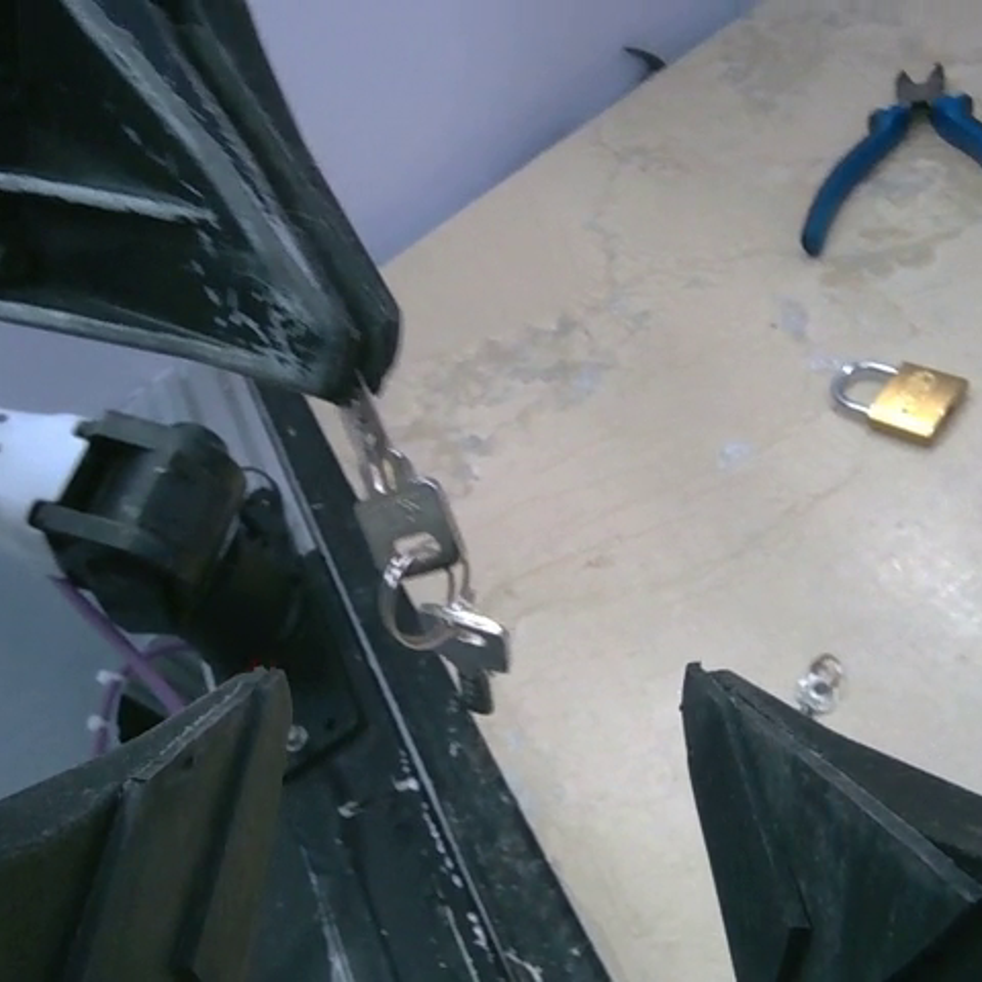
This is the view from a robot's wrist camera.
Query: In the direction the gripper is pointing, how far off is the small brass padlock (m)? Round it.
Result: 0.23 m
Query: How far forward along the gripper's pointing direction does the key at (408, 520) sit relative to the gripper's fingertips (m)? Round it.
Result: 0.02 m
Query: By how much, and which way, is the small brass padlock off to the side of the gripper (m)? Round it.
Result: right by 0.20 m
Query: Are the gripper and the key at (408, 520) aligned to within 0.03 m? Write 1 for yes and 0 for no.
Result: 1
